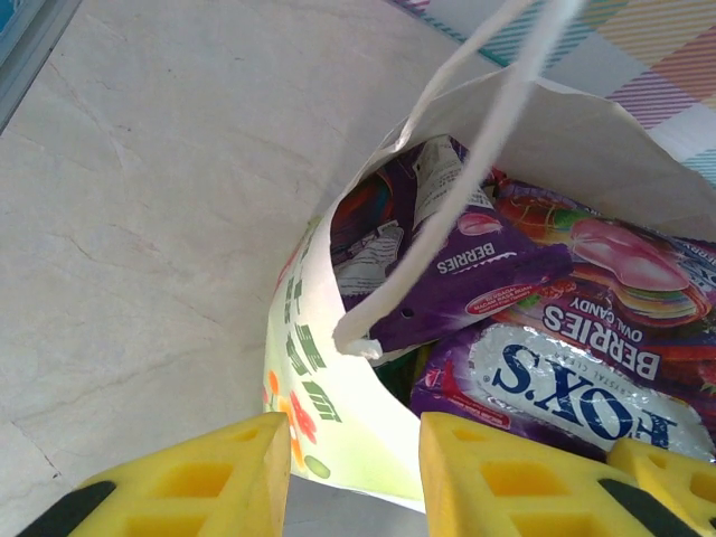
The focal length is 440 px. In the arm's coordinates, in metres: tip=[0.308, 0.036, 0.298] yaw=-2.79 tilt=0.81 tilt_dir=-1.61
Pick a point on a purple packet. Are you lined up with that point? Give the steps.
Purple packet: at (503, 375)
Where the gripper would land, going straight down: (219, 406)
Offset right in the image: about 0.078 m
Offset up in the image: about 0.015 m
Image right, in the arm's axes = (cos(yaw), sin(yaw)) = (cos(-2.79), sin(-2.79)) = (-0.939, -0.344)
Image up, in the arm's axes = (-sin(yaw), cos(yaw)) = (0.344, -0.939)
Move = offset right * image right + offset up * image up = 0.078 * (-0.939, -0.344) + 0.015 * (0.344, -0.939) = (-0.068, -0.041) m
Goal = tip + move = (0.308, 0.036) + (-0.068, -0.041) = (0.240, -0.005) m
Distance to move = sqrt((-0.068)^2 + (-0.041)^2) = 0.079 m
Lined up (within 0.02 m)? 0.079 >= 0.02, so no
